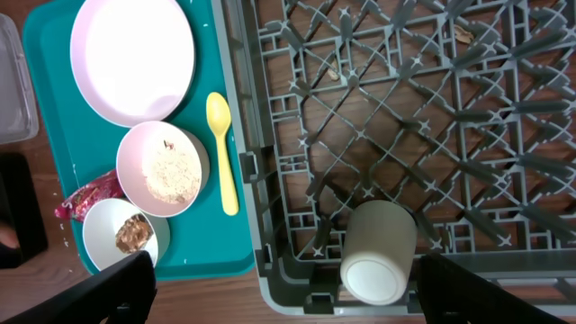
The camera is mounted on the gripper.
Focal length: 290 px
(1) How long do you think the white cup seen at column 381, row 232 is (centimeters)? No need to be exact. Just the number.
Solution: 10
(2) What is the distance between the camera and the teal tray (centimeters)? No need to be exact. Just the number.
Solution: 41
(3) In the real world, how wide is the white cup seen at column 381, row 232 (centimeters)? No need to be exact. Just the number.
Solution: 6
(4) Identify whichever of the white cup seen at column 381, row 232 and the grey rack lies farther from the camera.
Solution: grey rack
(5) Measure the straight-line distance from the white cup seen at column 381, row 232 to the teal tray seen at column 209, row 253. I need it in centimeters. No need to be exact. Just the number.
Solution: 25
